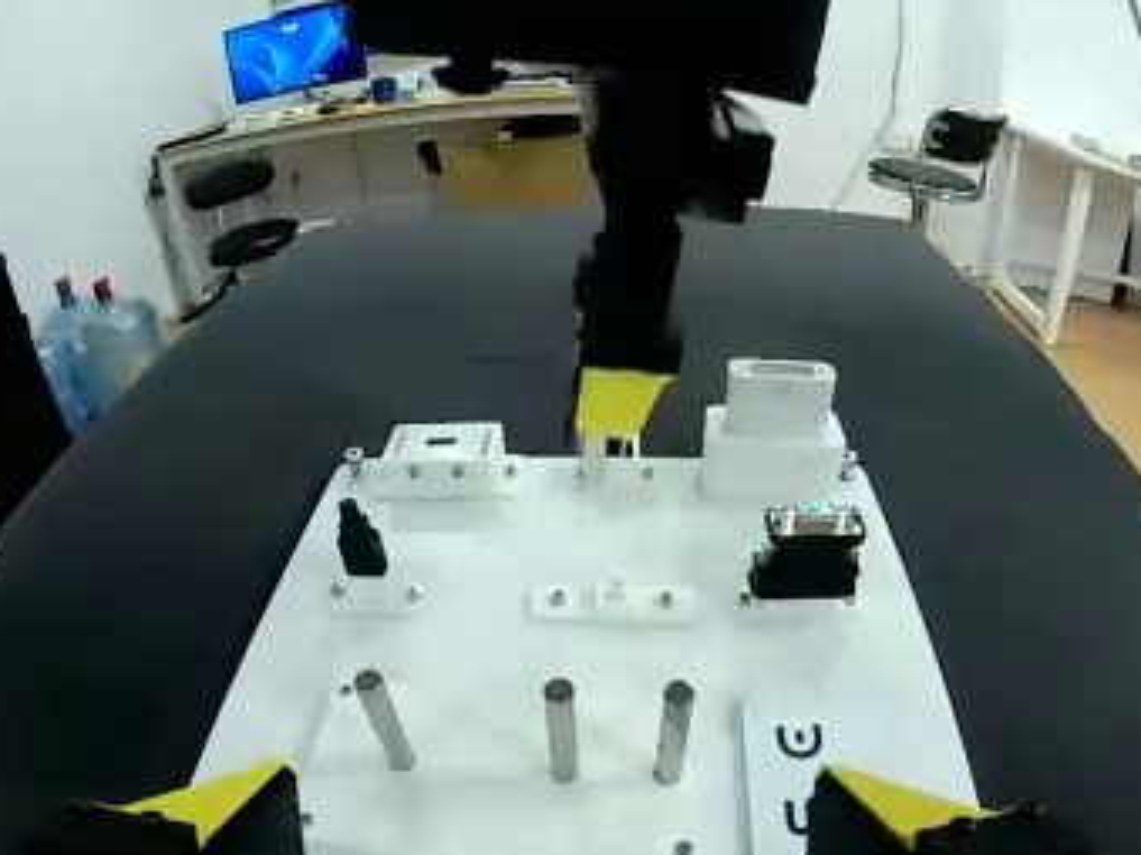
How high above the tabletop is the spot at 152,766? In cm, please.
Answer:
~0.0 centimeters.
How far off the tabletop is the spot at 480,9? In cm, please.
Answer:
~20.3 centimeters.
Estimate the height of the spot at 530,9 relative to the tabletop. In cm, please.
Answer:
~20.2 centimeters.
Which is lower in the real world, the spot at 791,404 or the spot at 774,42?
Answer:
The spot at 791,404.
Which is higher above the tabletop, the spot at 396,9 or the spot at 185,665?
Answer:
The spot at 396,9.
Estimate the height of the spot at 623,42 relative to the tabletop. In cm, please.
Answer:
~19.3 centimeters.
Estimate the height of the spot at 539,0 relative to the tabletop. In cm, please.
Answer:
~20.4 centimeters.
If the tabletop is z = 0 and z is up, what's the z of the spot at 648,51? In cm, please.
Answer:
~19.1 centimeters.
